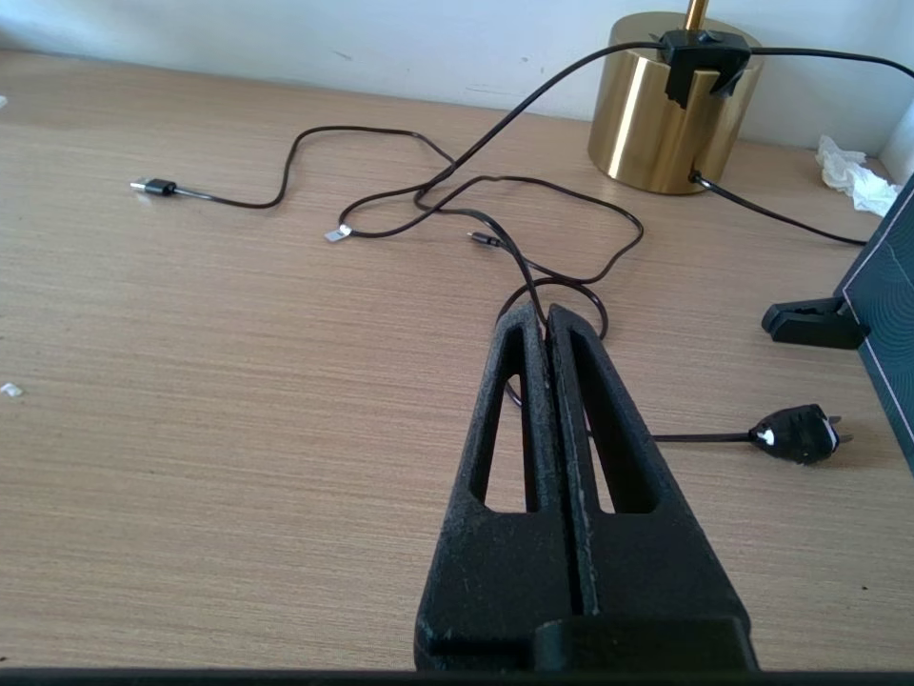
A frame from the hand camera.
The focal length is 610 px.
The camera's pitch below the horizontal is 47°.
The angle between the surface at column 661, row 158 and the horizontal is 90°.
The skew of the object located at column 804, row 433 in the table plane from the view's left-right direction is 7°.
